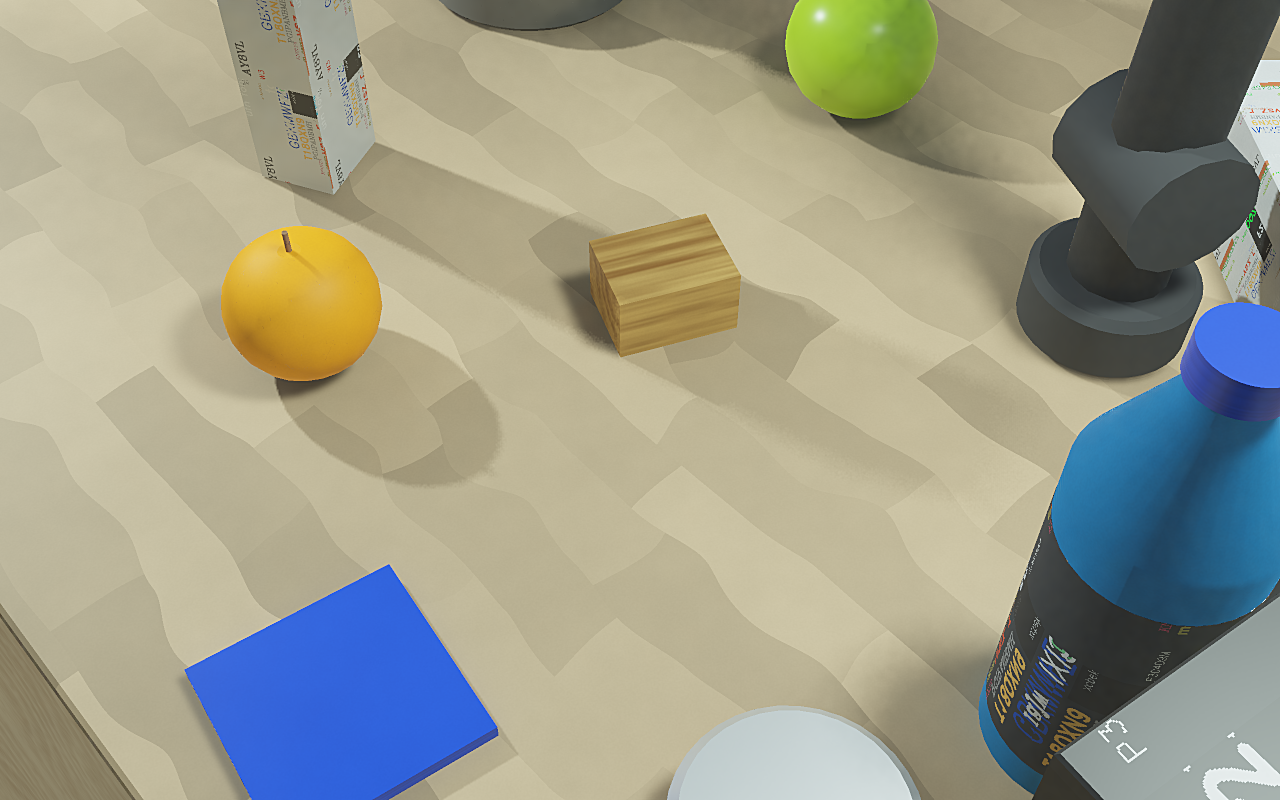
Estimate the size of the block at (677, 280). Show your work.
Physical span ≈ 6.6 cm
Edge pixels: (594, 301), (735, 266)
Span in pixels = √((735 - 594)² + (301 - 266)²) = 145 px
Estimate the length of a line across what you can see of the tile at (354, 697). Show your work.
Physical span ≈ 8.4 cm
Edge pixels: (232, 762), (446, 650)
Span in pixels = √((446 - 232)² + (762 - 650)²) = 242 px
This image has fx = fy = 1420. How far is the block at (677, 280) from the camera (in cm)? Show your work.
Depth = focal length × physical span / span in pixels = 1420 × 6.6 / 145 = 64.6 cm
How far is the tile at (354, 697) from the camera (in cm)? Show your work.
Depth = focal length × physical span / span in pixels = 1420 × 8.4 / 242 = 49.3 cm
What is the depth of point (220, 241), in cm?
68.3
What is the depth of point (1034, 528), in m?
0.57
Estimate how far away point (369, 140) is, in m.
0.72
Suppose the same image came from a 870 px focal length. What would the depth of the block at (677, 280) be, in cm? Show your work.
Depth = focal length × physical span / span in pixels = 870 × 6.6 / 145 = 39.6 cm
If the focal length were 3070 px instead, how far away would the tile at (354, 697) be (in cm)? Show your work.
Depth = focal length × physical span / span in pixels = 3070 × 8.4 / 242 = 106.6 cm
